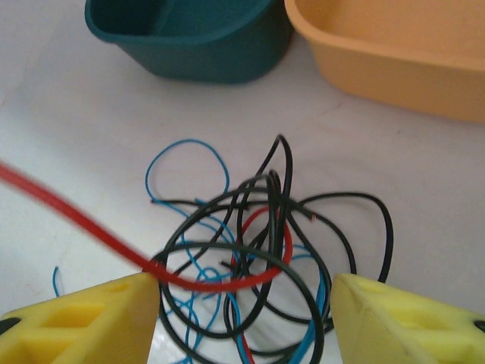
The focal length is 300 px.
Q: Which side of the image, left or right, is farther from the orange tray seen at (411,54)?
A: left
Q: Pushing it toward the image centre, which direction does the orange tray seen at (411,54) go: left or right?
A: left
